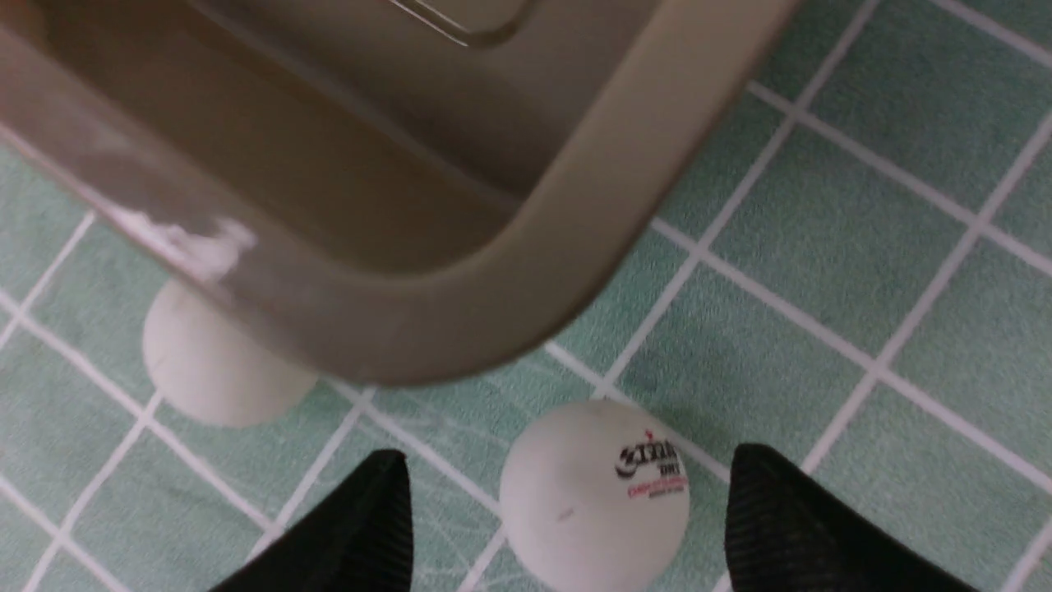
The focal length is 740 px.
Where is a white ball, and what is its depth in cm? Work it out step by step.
Location: (593, 478)
Edge pixels: (500, 496), (688, 496)
Size in pixels = 688 - 500 = 188 px
Real size ≈ 3.5 cm
Distance from the camera = focal length * real size / size in pixels = 740 * 3.5 / 188 = 13.8 cm
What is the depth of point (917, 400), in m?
0.16
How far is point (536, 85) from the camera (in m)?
0.17
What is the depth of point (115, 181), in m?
0.09
